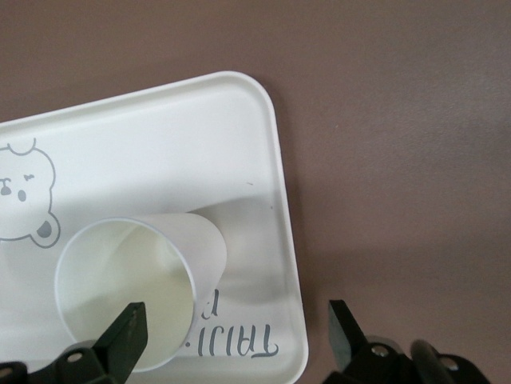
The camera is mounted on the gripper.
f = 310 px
Would a hand coming straight in from the left edge of the frame pass the cup's horizontal position before reaching the printed bear's?
A) yes B) no
=> B)
Suppose someone mistakenly exchanged the positions of the printed bear and the cup. Would the cup end up on the right or left of the printed bear from this camera's view?
A) left B) right
=> A)
Ranking the objects by how close they appear to the image's bottom edge, closest first, does the printed bear rank above the cup?
A) yes B) no
=> B)
